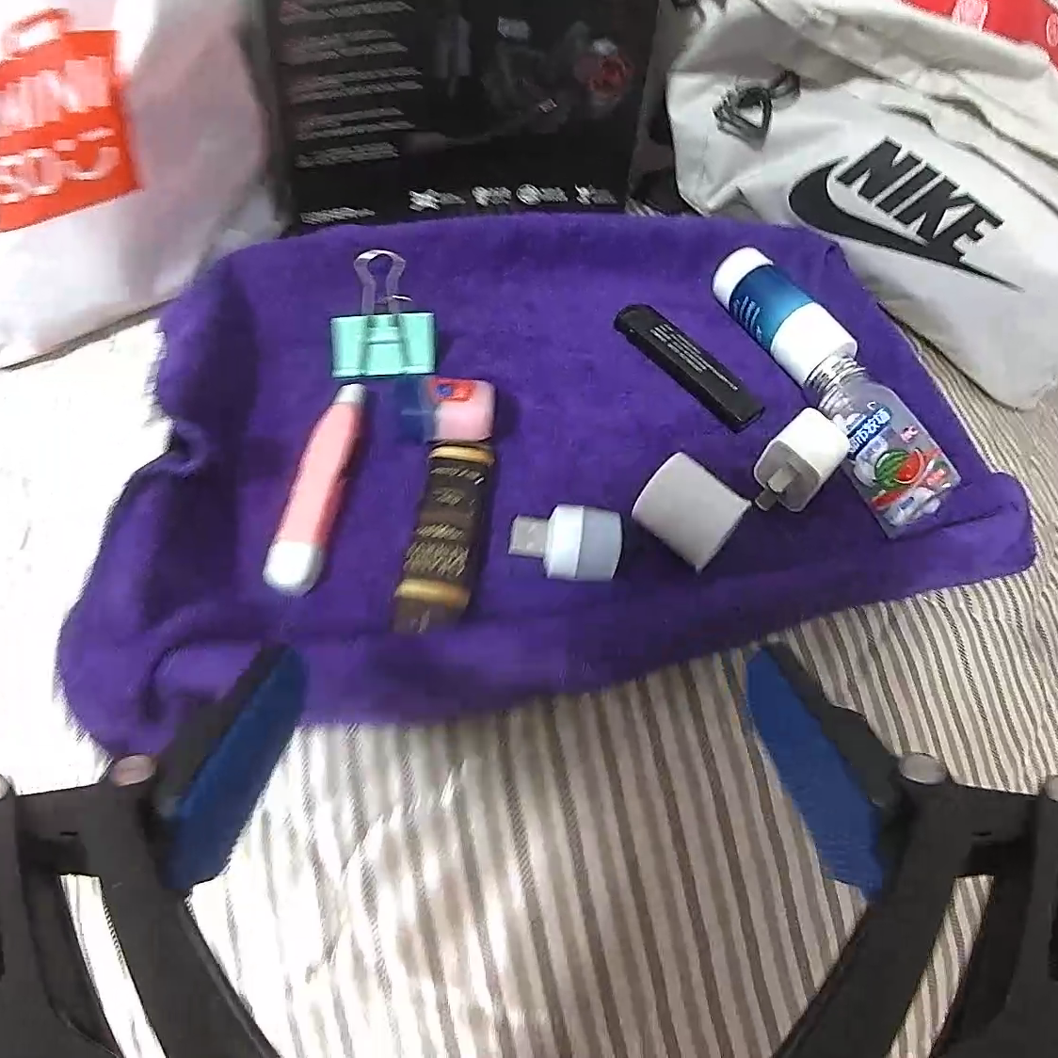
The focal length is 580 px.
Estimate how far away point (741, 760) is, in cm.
16.4
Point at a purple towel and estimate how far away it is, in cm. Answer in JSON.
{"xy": [177, 609], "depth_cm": 15.0}
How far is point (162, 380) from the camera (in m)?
0.190
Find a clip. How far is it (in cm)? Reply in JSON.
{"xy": [386, 342], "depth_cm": 23.5}
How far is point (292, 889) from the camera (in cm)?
13.3
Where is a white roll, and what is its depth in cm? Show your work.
Location: (684, 503)
Edge pixels: (649, 479), (727, 540)
Size in the image = √((727 - 649)² + (540 - 479)²) = 99 px
True size ≈ 3.3 cm
Depth = focal length × true size / size in the image = 580 × 3.3 / 99 = 19.3 cm
